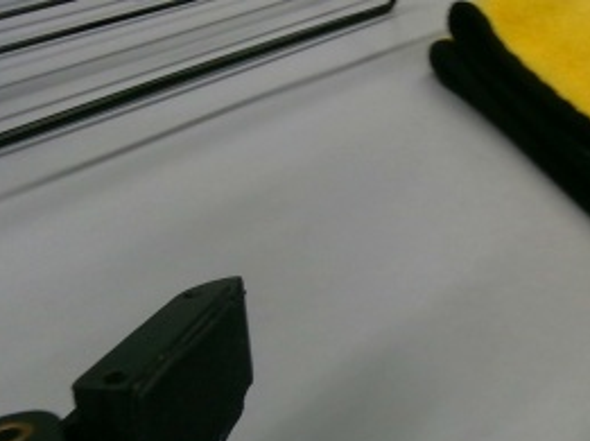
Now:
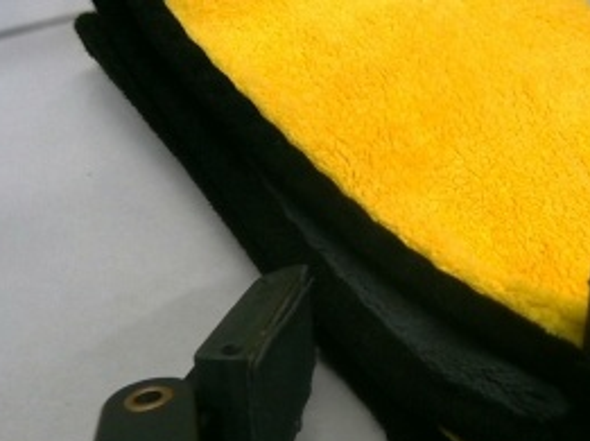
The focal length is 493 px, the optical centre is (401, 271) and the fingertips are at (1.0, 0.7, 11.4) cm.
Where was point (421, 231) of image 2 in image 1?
out of view
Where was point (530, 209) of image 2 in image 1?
out of view
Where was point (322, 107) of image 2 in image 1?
[589, 90]
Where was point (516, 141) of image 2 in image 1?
out of view
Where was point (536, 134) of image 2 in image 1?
out of view
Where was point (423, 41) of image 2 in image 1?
out of view
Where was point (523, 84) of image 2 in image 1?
out of view
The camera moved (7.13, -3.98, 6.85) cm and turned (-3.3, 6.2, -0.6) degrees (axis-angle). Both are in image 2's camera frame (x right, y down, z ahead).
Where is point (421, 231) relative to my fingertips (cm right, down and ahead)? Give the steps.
In image 1: out of view, so can't triangulate
Depth by eye: about 10.7 cm
Right of the camera = (x - centre x) * depth / focal length = (421 - 401) * 10.7 / 493 = 0.4 cm
Down from the camera = (y - centre y) * depth / focal length = (231 - 271) * 10.7 / 493 = -0.9 cm
From the fingertips = (right, down, depth) - fingertips = (0.4, -0.9, 10.7) - (1.0, 0.7, 11.4) = (-0.6, -1.6, -0.7) cm
Would the fingertips close on that exact spot? maybe
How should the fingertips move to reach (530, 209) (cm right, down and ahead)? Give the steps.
In image 1: out of view, so can't triangulate
Depth by eye: about 12.1 cm
Right of the camera = (x - centre x) * depth / focal length = (530 - 401) * 12.1 / 493 = 3.2 cm
Down from the camera = (y - centre y) * depth / focal length = (209 - 271) * 12.1 / 493 = -1.5 cm
From the fingertips = (right, down, depth) - fingertips = (3.2, -1.5, 12.1) - (1.0, 0.7, 11.4) = (2.2, -2.2, 0.7) cm
Would the fingertips close on that exact spot? no
